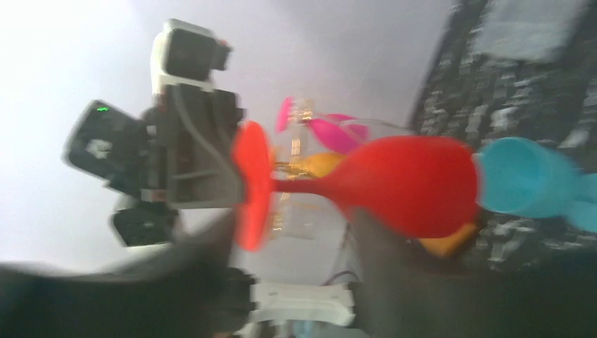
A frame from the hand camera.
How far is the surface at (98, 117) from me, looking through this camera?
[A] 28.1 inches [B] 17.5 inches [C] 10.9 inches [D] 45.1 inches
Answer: [C]
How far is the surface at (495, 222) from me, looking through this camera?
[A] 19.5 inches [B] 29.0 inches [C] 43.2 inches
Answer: [A]
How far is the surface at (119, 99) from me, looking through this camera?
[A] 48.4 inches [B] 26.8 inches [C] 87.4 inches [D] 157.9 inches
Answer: [B]
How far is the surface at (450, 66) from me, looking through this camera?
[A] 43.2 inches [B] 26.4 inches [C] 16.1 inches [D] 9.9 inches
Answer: [B]
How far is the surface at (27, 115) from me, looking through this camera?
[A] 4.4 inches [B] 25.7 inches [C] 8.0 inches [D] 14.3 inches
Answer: [B]
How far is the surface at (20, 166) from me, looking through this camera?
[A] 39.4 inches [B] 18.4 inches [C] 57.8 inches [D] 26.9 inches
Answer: [D]
